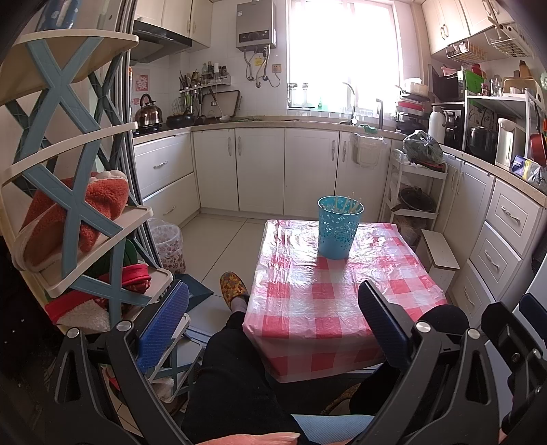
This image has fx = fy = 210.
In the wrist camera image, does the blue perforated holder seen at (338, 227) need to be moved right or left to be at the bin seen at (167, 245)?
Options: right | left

left

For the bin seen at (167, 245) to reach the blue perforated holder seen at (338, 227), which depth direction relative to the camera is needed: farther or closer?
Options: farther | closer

closer

